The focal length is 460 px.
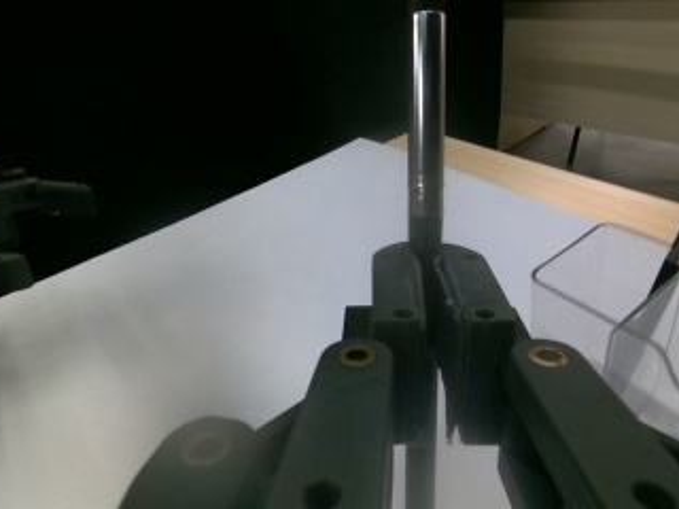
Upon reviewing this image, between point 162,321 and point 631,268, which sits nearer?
point 631,268

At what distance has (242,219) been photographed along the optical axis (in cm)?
52.4

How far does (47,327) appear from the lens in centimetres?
43.7

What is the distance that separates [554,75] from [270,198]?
4.331 ft

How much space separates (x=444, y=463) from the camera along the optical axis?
24.6cm

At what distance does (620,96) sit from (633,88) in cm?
4.6

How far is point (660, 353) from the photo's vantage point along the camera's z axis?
0.515ft

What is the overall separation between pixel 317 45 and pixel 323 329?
0.71m

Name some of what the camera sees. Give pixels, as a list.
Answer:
- brush (427,128)

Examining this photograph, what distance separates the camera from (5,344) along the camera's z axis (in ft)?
1.41

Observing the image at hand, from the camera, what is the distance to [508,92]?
164.2 centimetres

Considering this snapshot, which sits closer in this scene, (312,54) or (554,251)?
(554,251)

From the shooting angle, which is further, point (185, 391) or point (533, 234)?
point (533, 234)

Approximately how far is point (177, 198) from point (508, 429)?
82.7 centimetres

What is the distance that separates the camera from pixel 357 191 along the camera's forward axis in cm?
51.9

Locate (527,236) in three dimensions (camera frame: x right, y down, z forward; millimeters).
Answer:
(163, -16, 386)

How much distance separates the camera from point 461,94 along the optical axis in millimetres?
1194

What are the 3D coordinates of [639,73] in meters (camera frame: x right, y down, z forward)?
(0.868, -0.526, 1.246)
